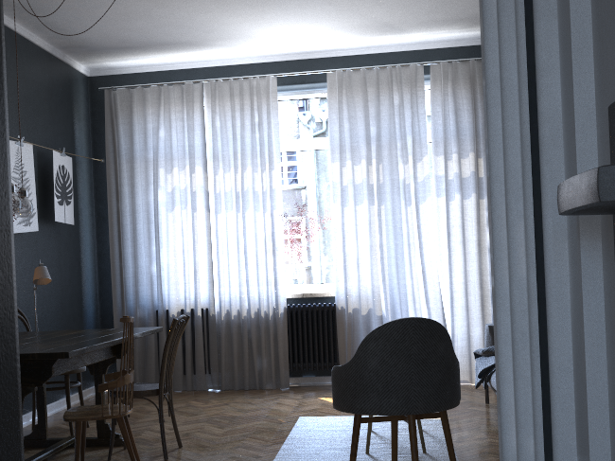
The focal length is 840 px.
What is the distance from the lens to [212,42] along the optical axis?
7.13 metres

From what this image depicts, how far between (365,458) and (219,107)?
3.93 meters

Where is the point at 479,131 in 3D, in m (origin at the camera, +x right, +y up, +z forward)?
(1.46, 0.84, 7.27)

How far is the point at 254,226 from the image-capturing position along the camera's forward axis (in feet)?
24.5

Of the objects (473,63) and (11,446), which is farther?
(473,63)

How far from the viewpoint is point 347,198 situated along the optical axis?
290 inches

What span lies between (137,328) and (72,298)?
2.12 metres

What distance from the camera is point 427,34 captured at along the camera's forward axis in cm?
728

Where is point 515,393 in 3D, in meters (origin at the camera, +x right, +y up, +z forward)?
(0.20, -0.16, 0.81)

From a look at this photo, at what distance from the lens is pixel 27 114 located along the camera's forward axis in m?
6.47

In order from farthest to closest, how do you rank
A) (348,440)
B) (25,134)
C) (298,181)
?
(298,181) > (25,134) > (348,440)

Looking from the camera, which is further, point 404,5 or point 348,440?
point 404,5

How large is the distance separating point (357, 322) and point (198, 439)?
95.9 inches

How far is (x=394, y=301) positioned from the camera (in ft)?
23.9

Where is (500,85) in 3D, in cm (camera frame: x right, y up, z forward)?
(19, 14, 83)

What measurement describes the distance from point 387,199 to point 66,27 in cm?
299

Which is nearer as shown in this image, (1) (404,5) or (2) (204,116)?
(1) (404,5)

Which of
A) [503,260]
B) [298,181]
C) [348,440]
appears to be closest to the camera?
[503,260]

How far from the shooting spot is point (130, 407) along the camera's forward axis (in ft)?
13.8

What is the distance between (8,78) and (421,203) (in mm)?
3492

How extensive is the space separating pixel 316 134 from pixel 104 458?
397 cm

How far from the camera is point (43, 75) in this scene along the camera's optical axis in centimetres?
681

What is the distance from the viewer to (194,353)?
750 cm
